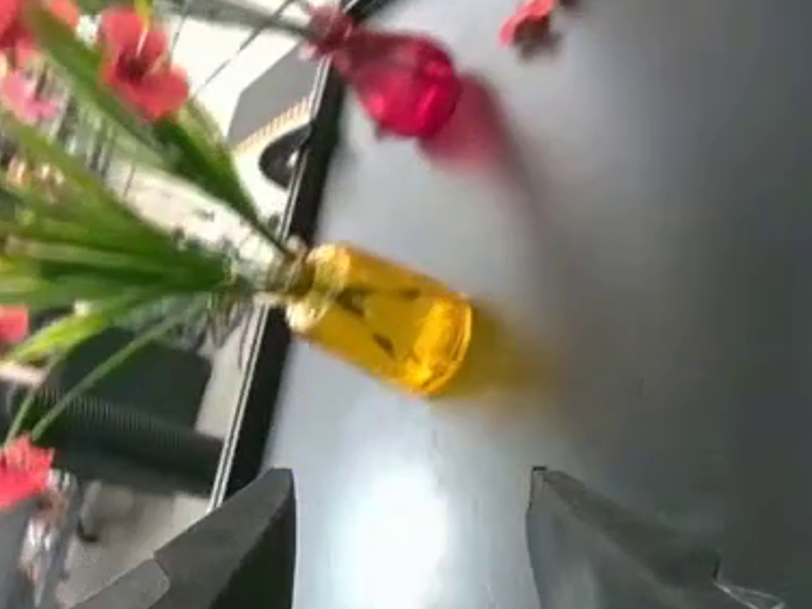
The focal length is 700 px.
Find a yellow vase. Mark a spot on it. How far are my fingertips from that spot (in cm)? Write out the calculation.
Where the fingertips would meet: at (414, 498), depth ≈ 11.0 cm
Yellow vase: at (379, 314), depth ≈ 36.3 cm
Forward = object depth - fingertip depth = 36.3 - 11.0 = 25.3 cm
Right of the fingertips ≈ 0.5 cm
Down from the fingertips ≈ -5.1 cm
Straight-line distance = sqrt(forward^2 + right^2 + down^2) = sqrt(25.3^2 + 0.5^2 + (-5.1)^2) = 25.8 cm
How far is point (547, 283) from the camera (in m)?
0.36
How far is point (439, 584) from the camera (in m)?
0.35
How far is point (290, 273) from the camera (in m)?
0.34
